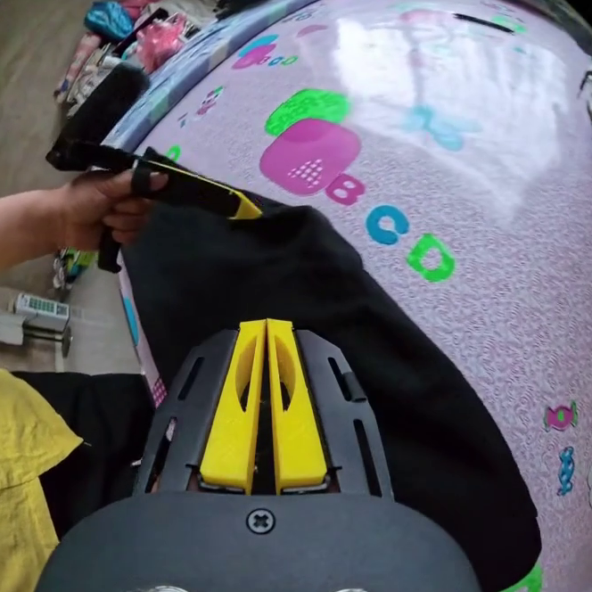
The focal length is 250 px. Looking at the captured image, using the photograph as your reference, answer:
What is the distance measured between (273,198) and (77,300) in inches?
140.32

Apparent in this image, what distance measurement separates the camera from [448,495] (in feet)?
0.45

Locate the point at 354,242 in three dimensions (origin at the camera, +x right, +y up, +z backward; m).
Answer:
(0.058, 0.053, -0.243)

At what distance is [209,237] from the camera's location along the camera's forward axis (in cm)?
32.1

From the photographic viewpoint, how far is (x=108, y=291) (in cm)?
202.2

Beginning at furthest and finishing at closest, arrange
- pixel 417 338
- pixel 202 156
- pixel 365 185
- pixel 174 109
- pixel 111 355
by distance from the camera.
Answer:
pixel 111 355 → pixel 174 109 → pixel 202 156 → pixel 365 185 → pixel 417 338

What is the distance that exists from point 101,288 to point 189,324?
8.728 ft

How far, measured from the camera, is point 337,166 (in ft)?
0.92

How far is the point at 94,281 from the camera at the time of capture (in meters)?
2.27

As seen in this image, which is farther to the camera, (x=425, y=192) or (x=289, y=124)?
(x=289, y=124)

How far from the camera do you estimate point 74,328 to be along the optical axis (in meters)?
2.34

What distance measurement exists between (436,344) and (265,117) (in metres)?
0.42

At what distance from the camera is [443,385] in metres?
0.17

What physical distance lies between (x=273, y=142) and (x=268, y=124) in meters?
0.06

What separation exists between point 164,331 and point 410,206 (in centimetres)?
32.9

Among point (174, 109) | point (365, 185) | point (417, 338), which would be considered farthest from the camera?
point (174, 109)

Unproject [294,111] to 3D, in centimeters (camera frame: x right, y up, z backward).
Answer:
(0.9, 29.5, -34.7)

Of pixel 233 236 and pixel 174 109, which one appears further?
pixel 174 109

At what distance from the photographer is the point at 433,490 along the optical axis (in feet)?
0.47

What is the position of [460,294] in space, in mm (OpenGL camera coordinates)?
(138, 5, -189)

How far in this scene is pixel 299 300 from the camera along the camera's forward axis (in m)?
0.24

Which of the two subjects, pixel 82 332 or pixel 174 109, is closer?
pixel 174 109

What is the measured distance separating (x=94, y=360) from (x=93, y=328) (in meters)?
0.37
